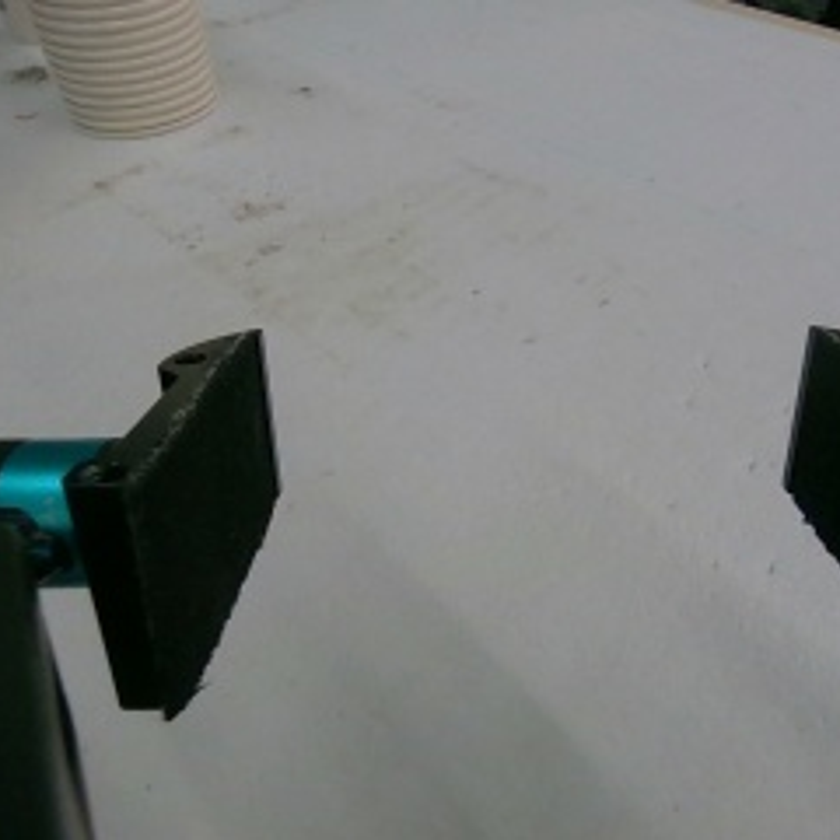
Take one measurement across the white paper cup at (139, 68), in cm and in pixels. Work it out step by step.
Physical size ≈ 7.1 cm
Edge pixels: (50, 68), (211, 68)
Size in the image = 211 - 50 = 161 px
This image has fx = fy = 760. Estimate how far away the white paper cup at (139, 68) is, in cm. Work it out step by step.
Distance from the camera = focal length · physical size / size in the image = 760 · 7.1 / 161 = 33.5 cm
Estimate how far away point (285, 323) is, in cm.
25.7
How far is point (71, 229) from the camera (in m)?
0.30
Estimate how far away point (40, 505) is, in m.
0.08
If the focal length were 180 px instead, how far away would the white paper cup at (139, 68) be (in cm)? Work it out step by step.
Distance from the camera = focal length · physical size / size in the image = 180 · 7.1 / 161 = 7.9 cm
